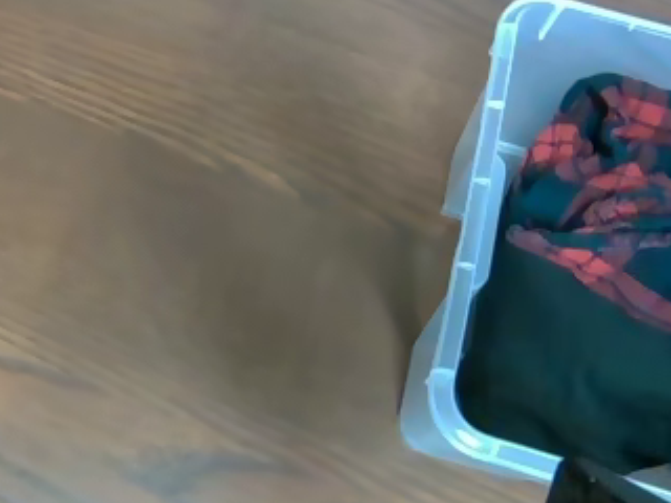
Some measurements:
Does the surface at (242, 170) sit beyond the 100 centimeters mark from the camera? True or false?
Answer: False
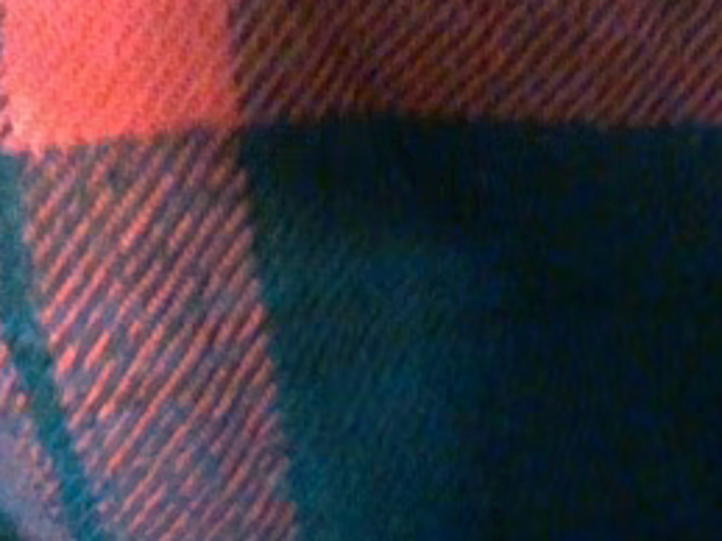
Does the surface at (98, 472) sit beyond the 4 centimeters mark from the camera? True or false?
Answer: True
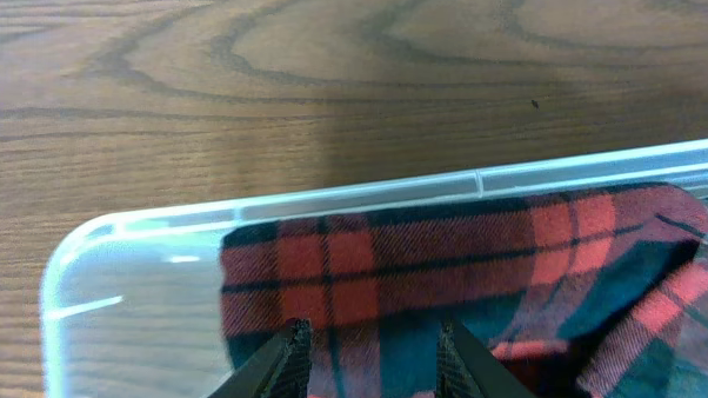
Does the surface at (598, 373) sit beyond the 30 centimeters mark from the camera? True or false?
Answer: False
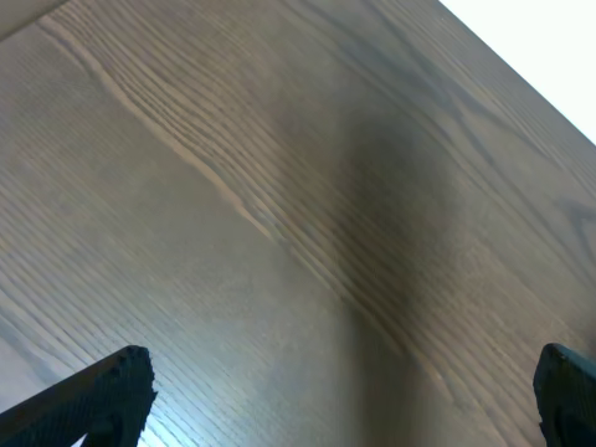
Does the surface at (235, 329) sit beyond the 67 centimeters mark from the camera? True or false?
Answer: False
